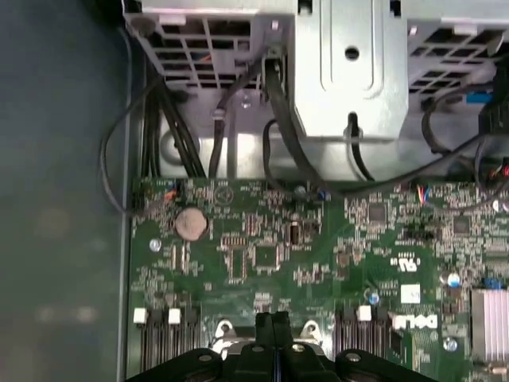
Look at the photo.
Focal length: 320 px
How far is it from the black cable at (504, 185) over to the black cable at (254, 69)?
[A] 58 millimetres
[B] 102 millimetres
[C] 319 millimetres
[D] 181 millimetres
D
